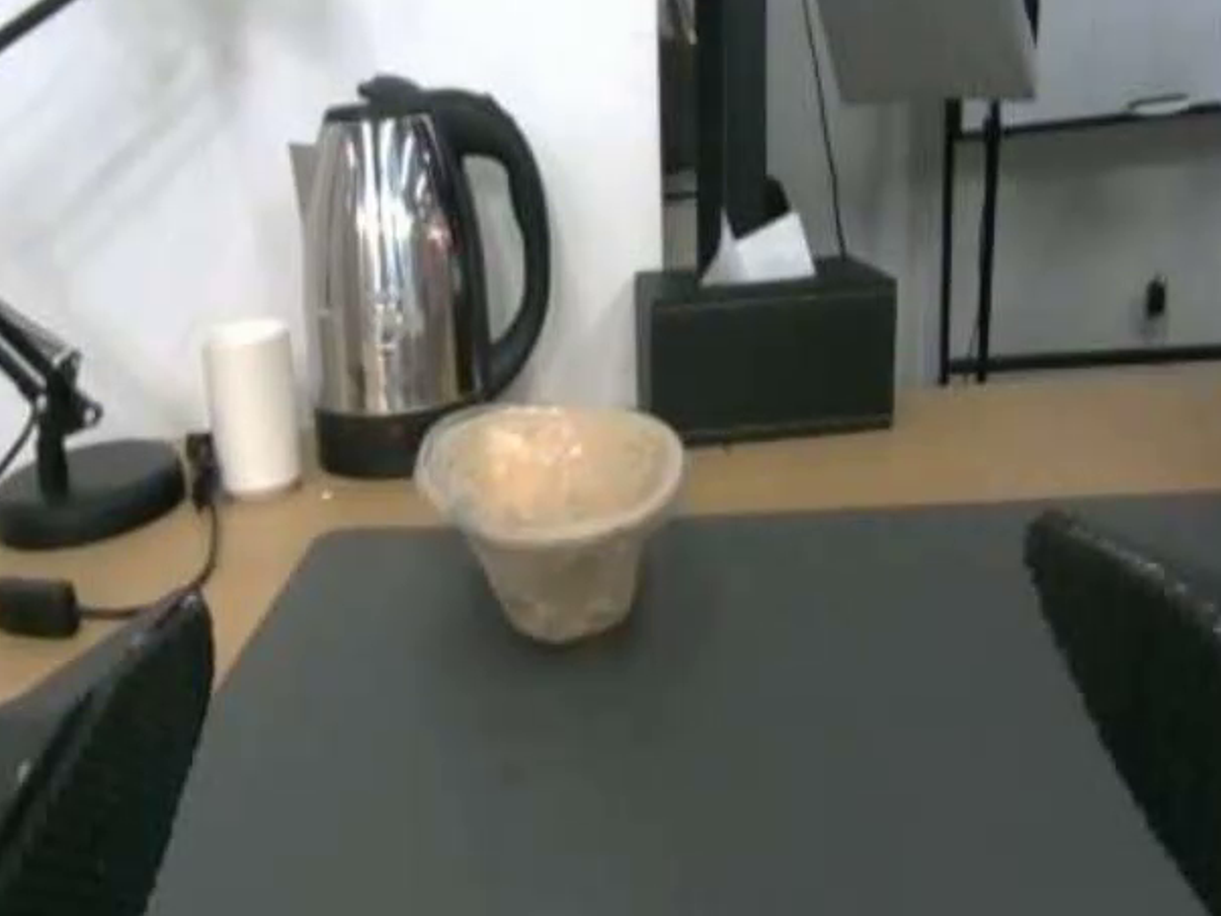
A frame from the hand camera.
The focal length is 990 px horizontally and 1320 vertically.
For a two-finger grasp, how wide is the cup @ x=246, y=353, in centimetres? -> 6.9 cm
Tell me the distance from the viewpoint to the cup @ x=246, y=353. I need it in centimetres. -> 73.6 cm
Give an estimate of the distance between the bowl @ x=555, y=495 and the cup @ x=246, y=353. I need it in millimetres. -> 271 mm
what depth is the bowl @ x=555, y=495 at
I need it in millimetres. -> 613 mm
